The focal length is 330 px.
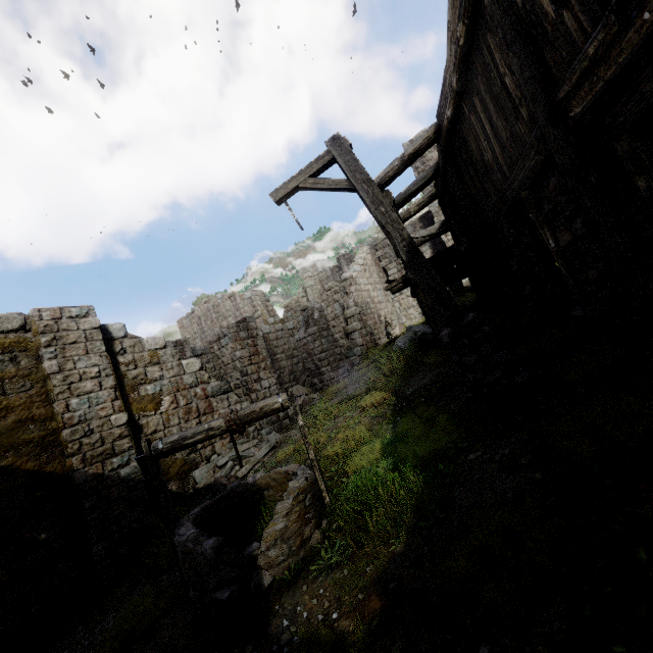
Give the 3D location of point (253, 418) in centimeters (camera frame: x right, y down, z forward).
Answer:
(-107, 136, 480)

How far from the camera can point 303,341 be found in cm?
1612

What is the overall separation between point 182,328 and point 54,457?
26.5 m

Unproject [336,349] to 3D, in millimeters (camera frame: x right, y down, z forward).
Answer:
(483, 1145, 16281)

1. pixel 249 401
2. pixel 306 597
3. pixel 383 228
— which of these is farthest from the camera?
pixel 249 401

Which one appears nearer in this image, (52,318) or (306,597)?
(306,597)

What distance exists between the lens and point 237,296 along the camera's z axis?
90.3 feet

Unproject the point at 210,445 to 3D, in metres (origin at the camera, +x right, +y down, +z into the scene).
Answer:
(-3.65, 3.74, 10.28)

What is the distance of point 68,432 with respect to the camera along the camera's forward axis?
297 inches

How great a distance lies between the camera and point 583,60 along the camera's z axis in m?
3.10

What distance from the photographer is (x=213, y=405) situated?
10828 mm

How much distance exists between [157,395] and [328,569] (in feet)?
25.9

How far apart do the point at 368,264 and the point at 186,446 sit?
20524 millimetres

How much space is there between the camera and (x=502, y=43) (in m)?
4.11

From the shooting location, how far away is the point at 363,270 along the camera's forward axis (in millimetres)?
22547

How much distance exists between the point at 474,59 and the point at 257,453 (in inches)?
405

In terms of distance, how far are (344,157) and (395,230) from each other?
146 centimetres

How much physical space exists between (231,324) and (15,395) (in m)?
6.11

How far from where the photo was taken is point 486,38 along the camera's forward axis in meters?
4.76

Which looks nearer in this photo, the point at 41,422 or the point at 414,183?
the point at 41,422

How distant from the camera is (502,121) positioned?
529cm

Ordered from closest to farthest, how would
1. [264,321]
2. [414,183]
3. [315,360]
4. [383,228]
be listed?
[383,228] < [414,183] < [315,360] < [264,321]
